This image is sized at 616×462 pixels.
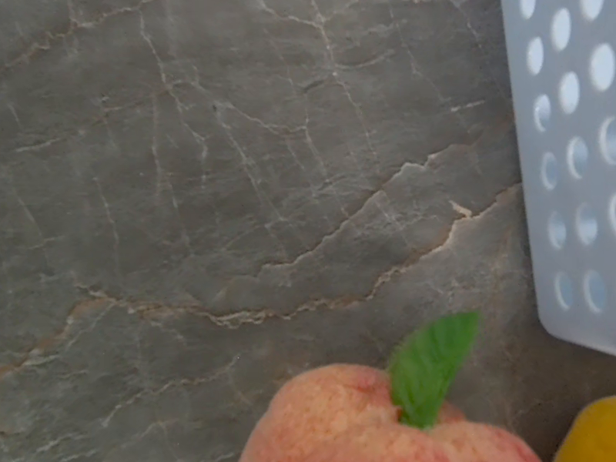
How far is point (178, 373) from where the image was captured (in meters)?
0.14

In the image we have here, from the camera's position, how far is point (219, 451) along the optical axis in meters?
0.14

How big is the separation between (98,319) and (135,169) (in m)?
0.04

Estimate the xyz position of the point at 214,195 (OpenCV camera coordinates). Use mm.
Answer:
(-24, -9, 148)

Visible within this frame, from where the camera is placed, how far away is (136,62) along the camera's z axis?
5.93 inches

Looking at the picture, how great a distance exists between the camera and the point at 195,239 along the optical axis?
0.15 m

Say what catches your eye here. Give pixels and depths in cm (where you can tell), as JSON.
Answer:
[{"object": "pink peach", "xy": [389, 455], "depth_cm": 8.7}, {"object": "leaf", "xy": [431, 368]}]

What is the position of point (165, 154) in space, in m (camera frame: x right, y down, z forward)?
(-0.037, -0.019, 0.149)

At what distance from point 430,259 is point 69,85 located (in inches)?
4.20

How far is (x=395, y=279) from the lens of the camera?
0.15 meters

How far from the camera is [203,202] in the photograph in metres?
0.15

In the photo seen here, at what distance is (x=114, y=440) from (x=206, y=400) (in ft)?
0.08

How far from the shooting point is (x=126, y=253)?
5.76 inches

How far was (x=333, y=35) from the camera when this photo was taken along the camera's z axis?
0.15 meters

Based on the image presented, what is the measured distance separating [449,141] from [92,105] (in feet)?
0.32
